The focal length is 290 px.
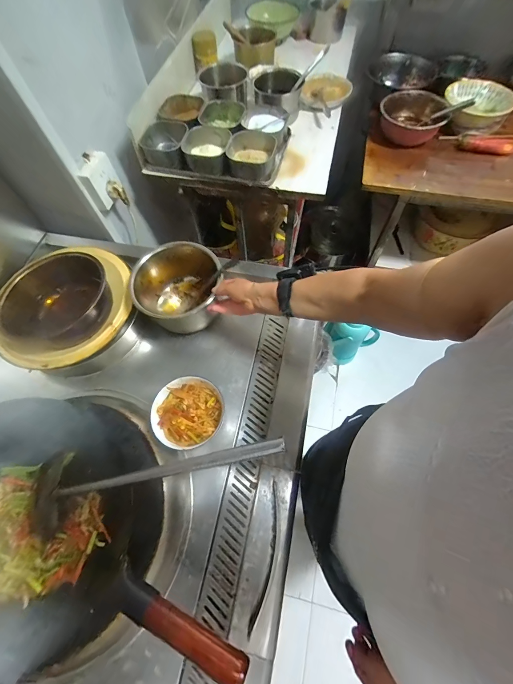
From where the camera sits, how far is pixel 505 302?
0.24m

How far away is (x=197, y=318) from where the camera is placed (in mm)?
633

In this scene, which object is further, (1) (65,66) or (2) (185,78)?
(2) (185,78)

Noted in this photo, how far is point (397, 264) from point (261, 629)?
1.17m

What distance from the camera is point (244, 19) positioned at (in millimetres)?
981

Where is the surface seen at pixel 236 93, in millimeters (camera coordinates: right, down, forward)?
(-53, -651, 751)

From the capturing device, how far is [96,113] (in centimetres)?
66.5

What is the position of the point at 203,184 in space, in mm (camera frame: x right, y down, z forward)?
(-128, -382, 694)

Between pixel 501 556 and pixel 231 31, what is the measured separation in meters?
1.27

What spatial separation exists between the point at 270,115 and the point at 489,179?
2.221 feet

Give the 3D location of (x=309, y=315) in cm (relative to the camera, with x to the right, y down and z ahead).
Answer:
(8.5, -4.3, 46.0)

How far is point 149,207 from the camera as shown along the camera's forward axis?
864 mm

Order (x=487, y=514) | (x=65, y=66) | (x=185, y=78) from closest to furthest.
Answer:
1. (x=487, y=514)
2. (x=65, y=66)
3. (x=185, y=78)

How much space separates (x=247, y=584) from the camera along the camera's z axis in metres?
0.44

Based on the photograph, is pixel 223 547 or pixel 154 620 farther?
pixel 223 547

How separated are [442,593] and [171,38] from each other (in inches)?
46.92

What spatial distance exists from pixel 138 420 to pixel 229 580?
32.1 cm

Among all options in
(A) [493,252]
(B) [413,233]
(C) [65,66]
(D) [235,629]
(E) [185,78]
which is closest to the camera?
(A) [493,252]

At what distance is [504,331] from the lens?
196 mm

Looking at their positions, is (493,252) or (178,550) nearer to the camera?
(493,252)

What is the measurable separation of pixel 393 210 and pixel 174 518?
127.4 centimetres

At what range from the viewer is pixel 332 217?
4.523 ft

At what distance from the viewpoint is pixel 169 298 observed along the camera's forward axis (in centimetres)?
70.9
